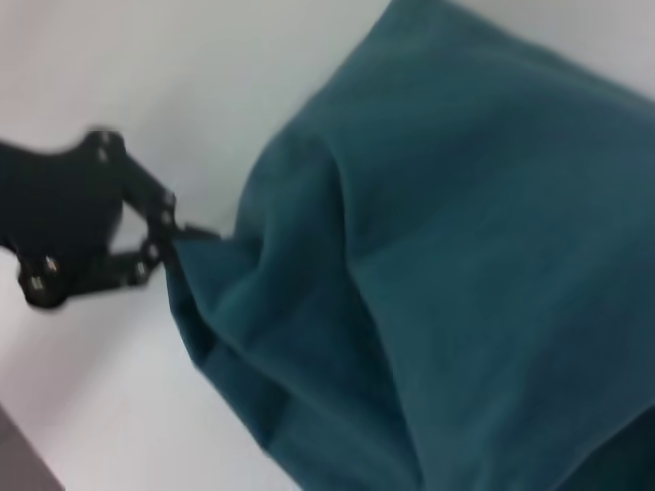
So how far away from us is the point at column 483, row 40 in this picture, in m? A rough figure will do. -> about 0.33 metres
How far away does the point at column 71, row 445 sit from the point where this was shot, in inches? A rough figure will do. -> about 15 inches
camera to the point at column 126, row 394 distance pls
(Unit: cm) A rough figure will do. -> about 37 centimetres
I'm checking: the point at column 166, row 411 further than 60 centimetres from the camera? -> no
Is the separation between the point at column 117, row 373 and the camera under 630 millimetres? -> yes
